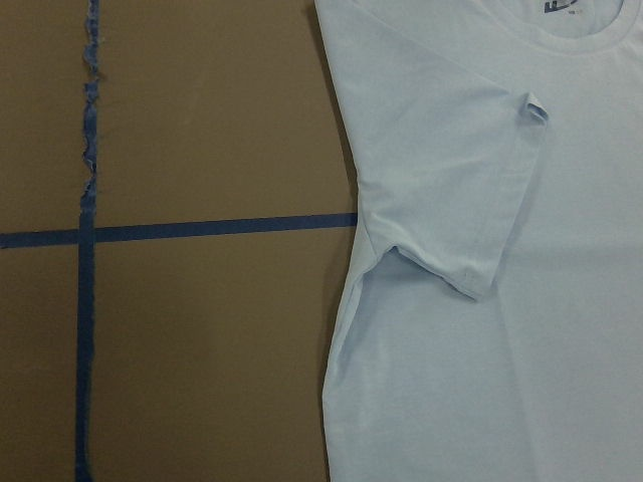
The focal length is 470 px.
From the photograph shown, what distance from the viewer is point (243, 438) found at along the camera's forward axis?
283 millimetres

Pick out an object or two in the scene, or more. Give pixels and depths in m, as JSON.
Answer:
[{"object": "folded sleeve", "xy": [481, 251], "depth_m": 0.342}]

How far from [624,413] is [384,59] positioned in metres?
0.318

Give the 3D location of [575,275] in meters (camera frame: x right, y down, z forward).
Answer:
(0.190, 0.024, 0.351)

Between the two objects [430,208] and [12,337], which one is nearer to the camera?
[12,337]

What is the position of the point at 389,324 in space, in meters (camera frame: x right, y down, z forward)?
(0.045, 0.055, 0.316)

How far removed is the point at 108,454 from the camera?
26.9cm

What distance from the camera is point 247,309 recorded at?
305 mm

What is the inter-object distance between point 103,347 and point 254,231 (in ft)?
0.388

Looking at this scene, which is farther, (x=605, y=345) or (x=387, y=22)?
(x=387, y=22)

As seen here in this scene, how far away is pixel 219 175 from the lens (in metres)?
0.328

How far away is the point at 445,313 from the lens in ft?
1.069

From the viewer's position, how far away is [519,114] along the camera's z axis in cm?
38.5

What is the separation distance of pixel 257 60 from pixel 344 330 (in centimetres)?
21.5

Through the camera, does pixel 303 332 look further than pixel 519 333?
No

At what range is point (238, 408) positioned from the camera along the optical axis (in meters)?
0.288

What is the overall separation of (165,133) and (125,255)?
3.63 inches

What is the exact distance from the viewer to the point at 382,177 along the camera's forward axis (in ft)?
1.135
